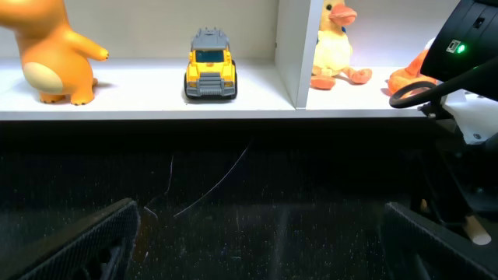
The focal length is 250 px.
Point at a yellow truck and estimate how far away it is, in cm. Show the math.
Pixel: (210, 82)
Endpoints: (189, 63), (234, 63)
Size in pixels = 234 - 189 = 45 px
True size ~ 5.1 cm
Distance from the camera = focal length * true size / size in pixels = 250 * 5.1 / 45 = 28.3 cm
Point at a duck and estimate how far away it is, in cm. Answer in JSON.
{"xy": [334, 49], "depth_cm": 33.6}
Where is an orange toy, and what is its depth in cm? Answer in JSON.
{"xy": [56, 50], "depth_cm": 26.1}
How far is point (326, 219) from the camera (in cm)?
28.4
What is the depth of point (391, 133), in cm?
43.9
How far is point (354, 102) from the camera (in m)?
0.31
